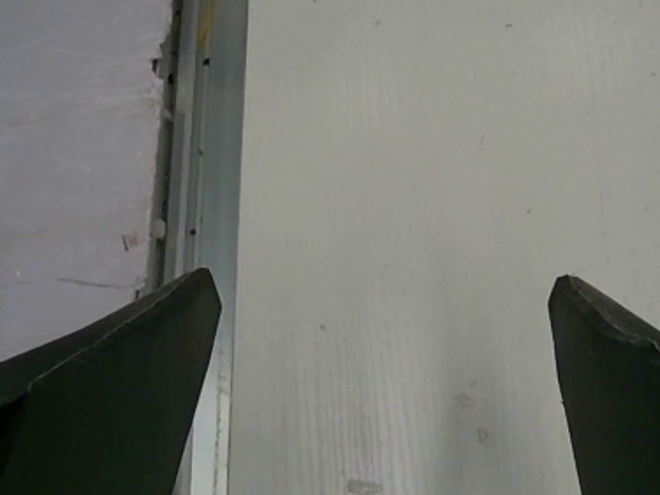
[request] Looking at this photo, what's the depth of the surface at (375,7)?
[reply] ~34.5 cm
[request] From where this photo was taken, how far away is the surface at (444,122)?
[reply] ~31.6 cm
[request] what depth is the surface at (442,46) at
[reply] ~32.8 cm
